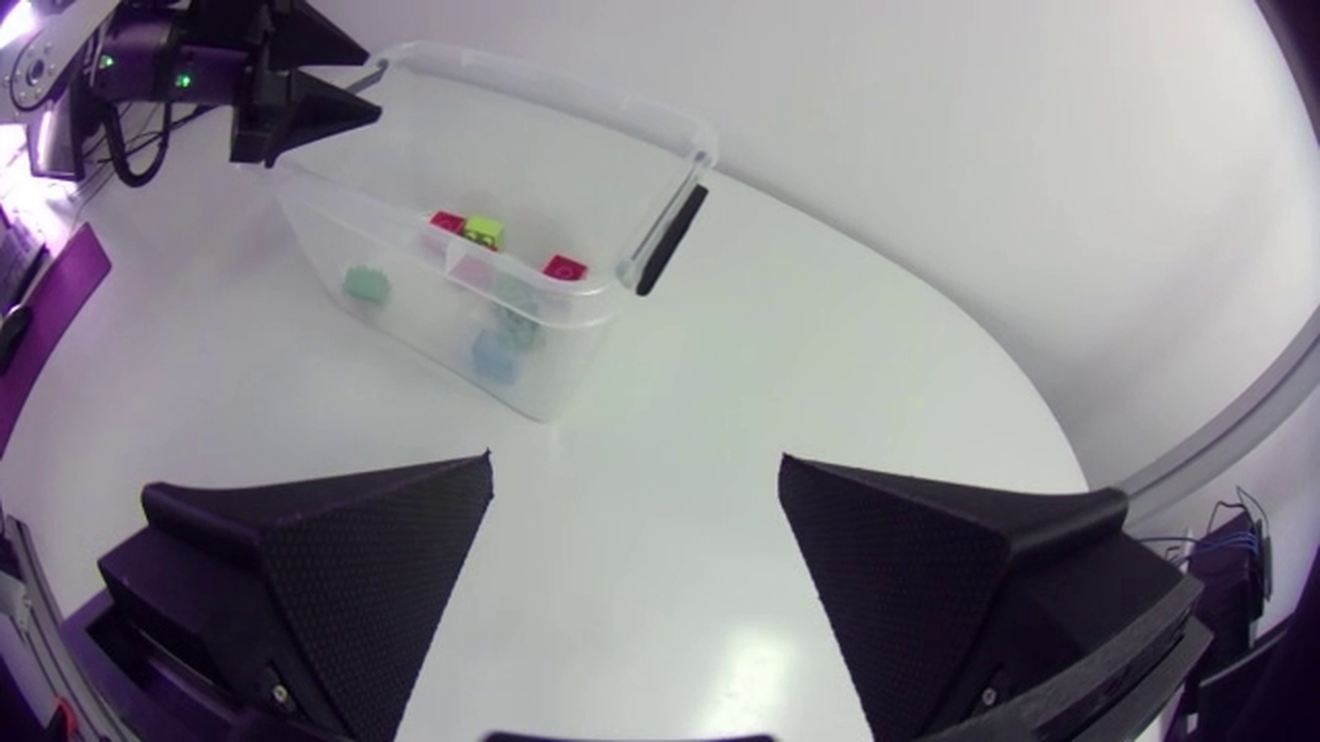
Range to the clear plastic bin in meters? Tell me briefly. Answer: The camera sees the clear plastic bin at a depth of 0.402m.
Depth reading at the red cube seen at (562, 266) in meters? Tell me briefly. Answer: The red cube seen at (562, 266) sits 0.392m from the camera.
